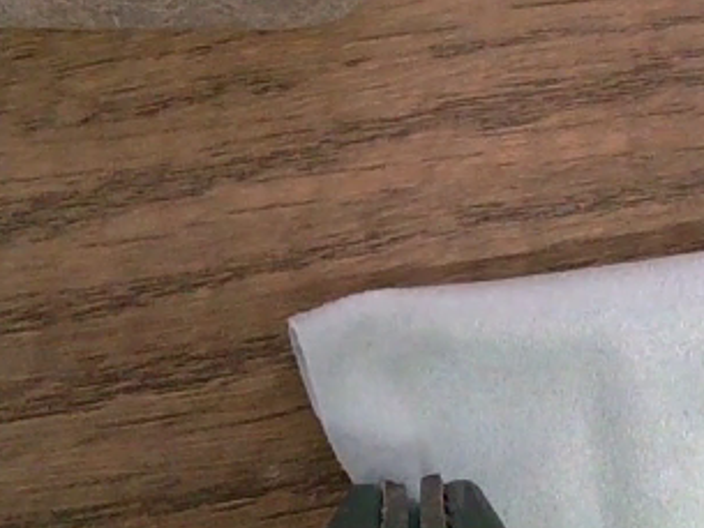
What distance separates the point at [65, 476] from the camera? 9.9 cm
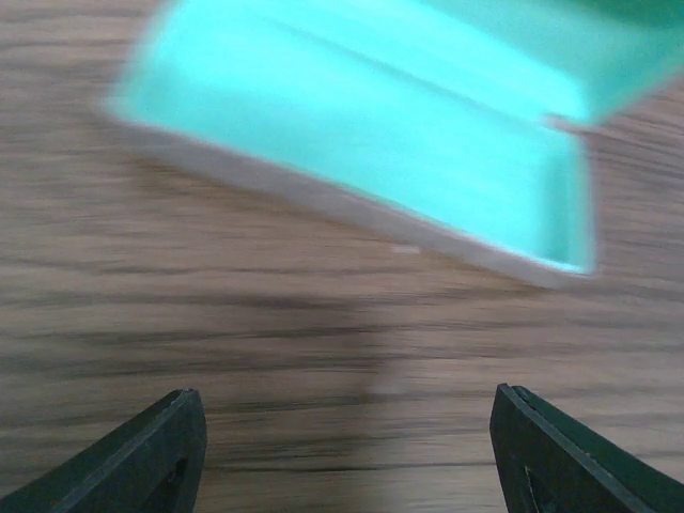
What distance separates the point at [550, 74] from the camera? 15.7 cm
